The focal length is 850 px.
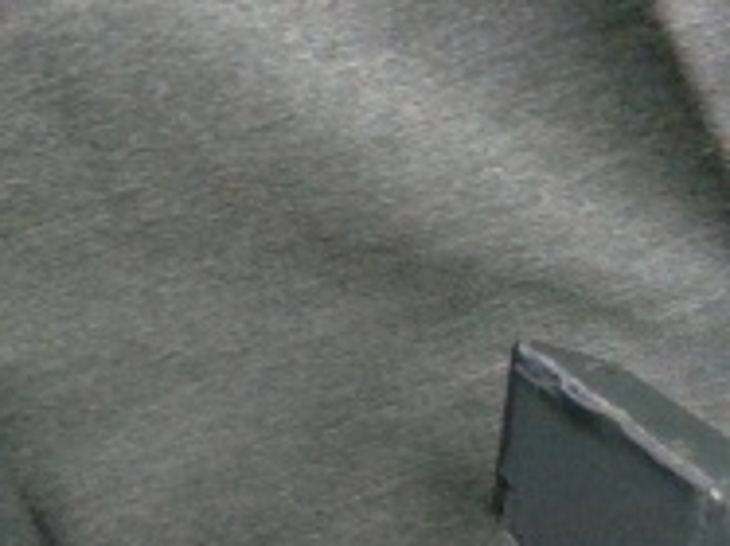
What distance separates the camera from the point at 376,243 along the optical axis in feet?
0.411

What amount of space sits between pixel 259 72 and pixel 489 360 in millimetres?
54

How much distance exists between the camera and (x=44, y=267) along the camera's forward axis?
10.8 centimetres

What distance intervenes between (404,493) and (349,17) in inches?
2.91

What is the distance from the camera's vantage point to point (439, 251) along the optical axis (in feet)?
0.421

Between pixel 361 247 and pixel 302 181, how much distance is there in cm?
1.3

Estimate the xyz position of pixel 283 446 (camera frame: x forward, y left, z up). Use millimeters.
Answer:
(119, 12, -25)

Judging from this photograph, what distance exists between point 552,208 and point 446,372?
3.3cm

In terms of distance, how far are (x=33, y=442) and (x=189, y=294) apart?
0.096 feet

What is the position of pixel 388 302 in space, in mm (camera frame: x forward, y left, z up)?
(127, -3, -4)

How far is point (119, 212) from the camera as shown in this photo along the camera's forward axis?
0.369ft

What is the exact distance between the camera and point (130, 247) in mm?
113

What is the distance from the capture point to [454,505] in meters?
0.127

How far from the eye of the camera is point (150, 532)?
0.109 m

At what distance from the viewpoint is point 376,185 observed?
0.124 m

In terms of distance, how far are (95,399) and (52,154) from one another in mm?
34

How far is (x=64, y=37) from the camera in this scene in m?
0.111

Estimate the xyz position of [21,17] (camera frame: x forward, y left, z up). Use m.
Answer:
(0.110, 0.046, 0.035)
